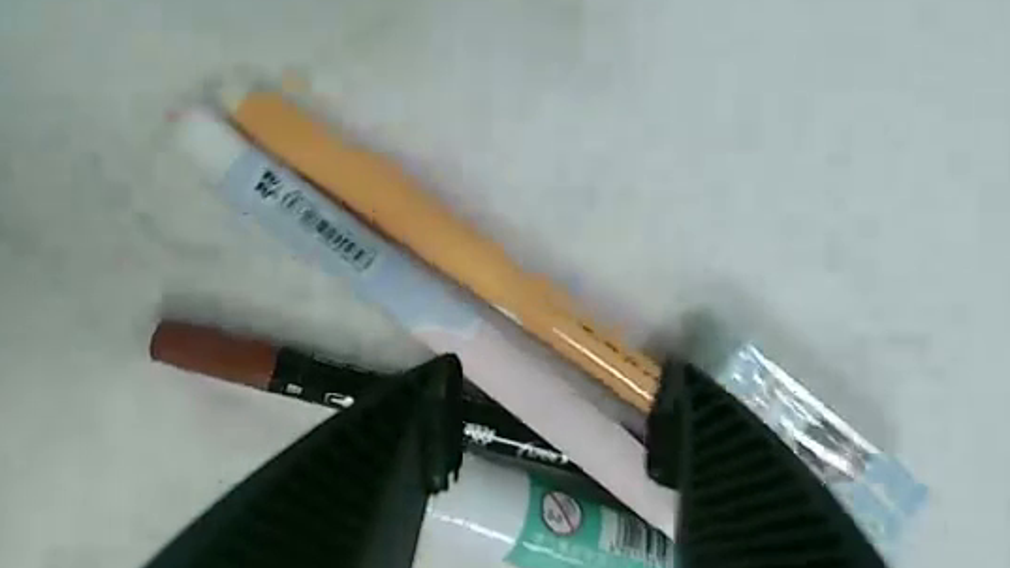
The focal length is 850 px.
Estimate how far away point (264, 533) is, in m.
0.092
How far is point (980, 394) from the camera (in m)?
0.212
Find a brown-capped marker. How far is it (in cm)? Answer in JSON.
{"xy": [239, 358], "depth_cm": 18.0}
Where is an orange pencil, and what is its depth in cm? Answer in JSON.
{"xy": [439, 245], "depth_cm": 18.4}
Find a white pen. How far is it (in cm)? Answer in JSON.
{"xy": [315, 224], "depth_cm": 18.0}
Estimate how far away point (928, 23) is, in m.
0.195
